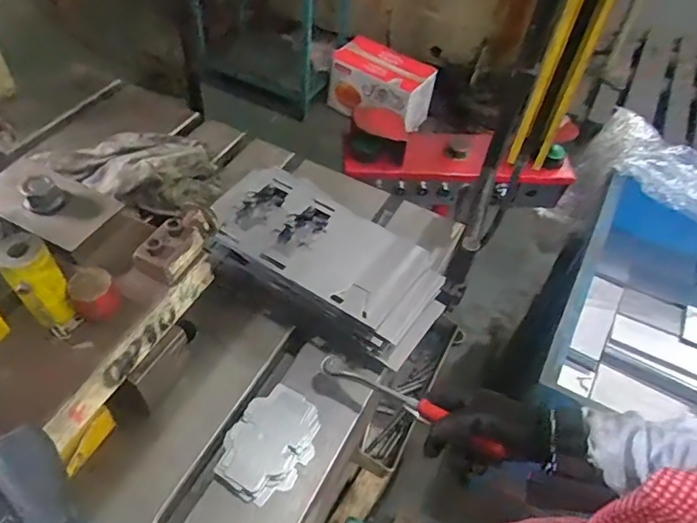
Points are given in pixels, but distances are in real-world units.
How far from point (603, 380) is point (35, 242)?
138.8 cm

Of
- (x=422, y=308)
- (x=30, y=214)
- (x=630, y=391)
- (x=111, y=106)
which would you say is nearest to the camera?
(x=30, y=214)

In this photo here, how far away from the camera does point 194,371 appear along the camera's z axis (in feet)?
2.034

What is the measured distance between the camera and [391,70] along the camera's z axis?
2670mm

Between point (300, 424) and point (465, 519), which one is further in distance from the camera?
point (465, 519)

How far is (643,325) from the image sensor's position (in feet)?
4.826

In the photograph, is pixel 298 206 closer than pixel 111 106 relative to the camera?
Yes

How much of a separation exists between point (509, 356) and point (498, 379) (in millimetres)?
91

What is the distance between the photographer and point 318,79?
8.877 feet

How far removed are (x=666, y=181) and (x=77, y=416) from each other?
1.554 m

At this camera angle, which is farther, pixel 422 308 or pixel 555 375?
pixel 555 375

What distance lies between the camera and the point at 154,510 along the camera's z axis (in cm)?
53.6

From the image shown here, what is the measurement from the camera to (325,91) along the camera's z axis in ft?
9.150

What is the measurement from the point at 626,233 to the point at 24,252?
167.5 cm

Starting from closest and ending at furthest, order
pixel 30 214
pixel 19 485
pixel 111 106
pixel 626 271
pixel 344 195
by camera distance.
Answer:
pixel 19 485 < pixel 30 214 < pixel 344 195 < pixel 111 106 < pixel 626 271

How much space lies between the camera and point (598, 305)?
1.467 meters

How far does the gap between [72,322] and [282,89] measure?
2.497 meters

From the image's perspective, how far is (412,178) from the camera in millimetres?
1287

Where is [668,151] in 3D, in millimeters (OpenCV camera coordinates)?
(927, -318, 1515)

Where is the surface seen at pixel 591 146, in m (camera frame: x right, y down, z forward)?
(0.698, -0.331, 1.503)

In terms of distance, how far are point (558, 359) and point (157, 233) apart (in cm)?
89.2

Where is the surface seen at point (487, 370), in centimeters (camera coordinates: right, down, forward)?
(50.8, 39.8, 191.0)

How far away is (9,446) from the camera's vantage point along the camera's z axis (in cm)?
29.2
